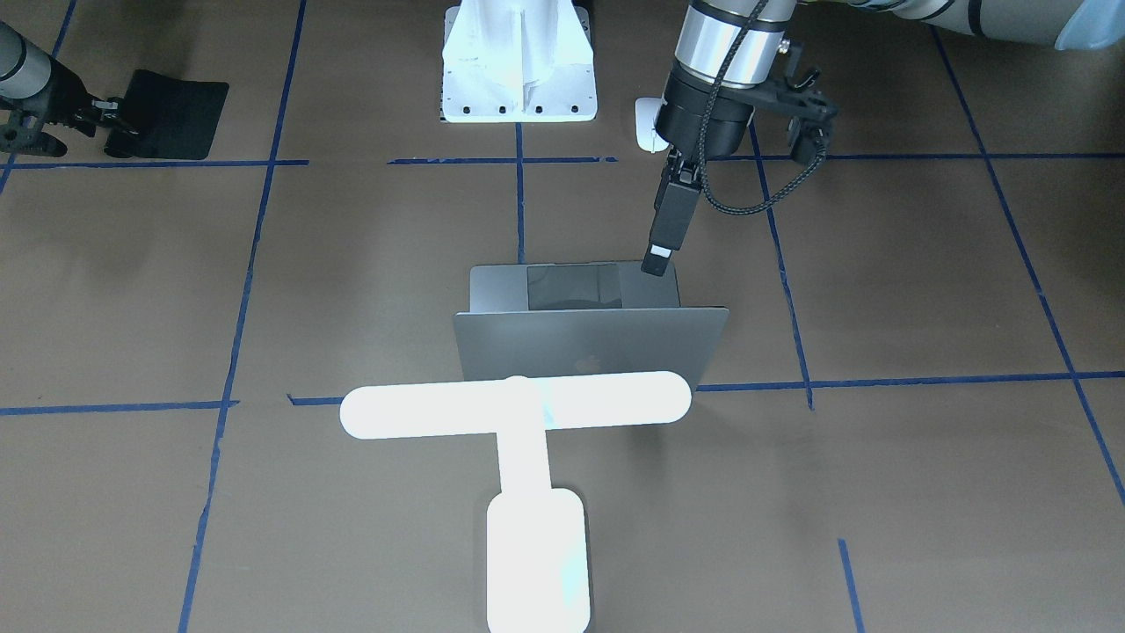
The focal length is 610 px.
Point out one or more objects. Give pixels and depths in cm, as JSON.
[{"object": "black mouse pad", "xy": [160, 116], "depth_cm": 99.7}, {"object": "white desk lamp", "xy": [537, 574], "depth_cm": 42.4}]
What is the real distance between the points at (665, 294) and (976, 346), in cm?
46.2
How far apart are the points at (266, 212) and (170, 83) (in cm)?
32.4
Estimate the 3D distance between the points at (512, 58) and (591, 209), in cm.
27.7
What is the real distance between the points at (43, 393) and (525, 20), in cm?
84.9
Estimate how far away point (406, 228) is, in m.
0.934
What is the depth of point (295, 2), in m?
1.123
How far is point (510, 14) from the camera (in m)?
0.908
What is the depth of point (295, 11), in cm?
111.5
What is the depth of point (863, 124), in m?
1.065
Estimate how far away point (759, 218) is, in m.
0.972
